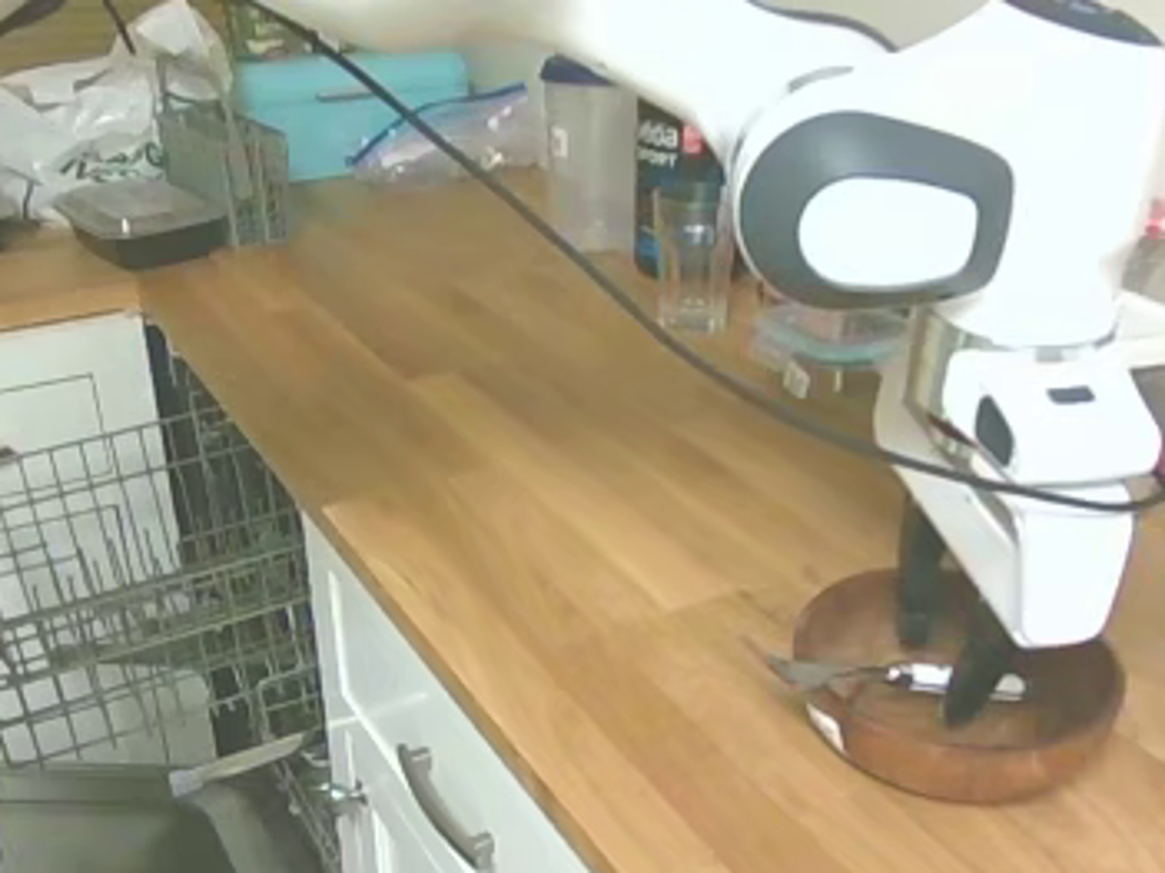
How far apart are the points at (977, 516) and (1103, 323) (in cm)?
10.3
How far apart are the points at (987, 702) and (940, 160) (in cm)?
29.0
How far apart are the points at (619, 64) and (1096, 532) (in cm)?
29.9
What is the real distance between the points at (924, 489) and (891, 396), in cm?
6.4
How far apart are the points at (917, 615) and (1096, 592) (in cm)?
17.0
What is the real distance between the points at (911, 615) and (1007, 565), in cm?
14.5
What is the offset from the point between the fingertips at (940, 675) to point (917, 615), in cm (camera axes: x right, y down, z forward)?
-0.8, -3.1, 1.7
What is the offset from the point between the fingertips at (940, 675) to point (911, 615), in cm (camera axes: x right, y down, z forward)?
-1.2, -3.1, 1.6
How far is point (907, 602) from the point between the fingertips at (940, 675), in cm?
4.3
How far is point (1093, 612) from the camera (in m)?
0.56
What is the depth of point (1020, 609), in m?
0.56
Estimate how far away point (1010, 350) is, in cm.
55.2
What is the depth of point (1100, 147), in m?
0.50
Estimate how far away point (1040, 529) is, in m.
0.54
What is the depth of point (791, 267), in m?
0.53
